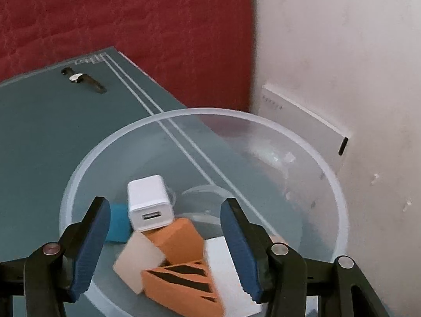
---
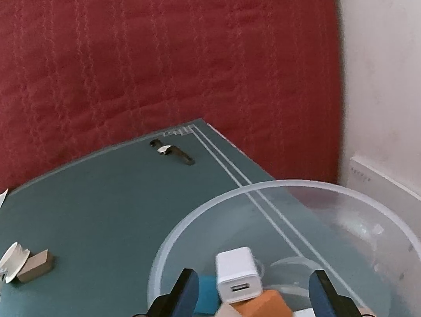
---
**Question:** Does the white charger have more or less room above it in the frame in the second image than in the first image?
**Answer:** more

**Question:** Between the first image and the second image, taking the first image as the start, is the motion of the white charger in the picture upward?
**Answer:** no

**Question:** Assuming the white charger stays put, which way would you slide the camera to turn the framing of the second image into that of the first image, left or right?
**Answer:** right

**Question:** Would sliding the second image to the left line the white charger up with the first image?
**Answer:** yes

